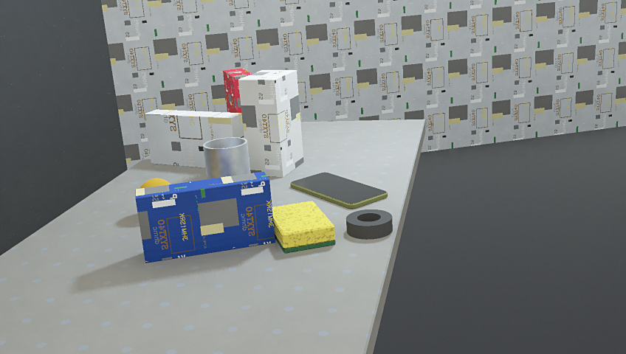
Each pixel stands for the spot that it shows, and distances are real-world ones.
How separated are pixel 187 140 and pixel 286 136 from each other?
202 millimetres

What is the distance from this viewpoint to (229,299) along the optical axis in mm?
802

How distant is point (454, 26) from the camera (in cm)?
425.8

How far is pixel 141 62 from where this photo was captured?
3948 mm

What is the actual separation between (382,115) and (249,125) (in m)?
3.17

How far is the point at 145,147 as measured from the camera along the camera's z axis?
408.7cm

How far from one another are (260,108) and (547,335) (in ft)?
5.07

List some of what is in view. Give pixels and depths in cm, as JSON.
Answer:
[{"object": "phone", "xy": [339, 190], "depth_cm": 110.9}]

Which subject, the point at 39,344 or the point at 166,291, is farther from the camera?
the point at 166,291

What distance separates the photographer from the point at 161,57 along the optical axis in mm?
3963

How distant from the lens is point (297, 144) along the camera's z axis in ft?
4.15

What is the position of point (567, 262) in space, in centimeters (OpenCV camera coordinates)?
(100.3, 33.6, 283.0)

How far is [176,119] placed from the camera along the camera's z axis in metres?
1.30

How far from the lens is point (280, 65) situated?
4.11 m

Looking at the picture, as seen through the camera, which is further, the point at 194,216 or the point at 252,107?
the point at 252,107

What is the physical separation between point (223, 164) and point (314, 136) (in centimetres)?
39.3

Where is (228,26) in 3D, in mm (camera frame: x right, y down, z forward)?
(-470, -839, 3989)

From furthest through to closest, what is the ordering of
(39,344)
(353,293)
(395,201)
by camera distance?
(395,201), (353,293), (39,344)
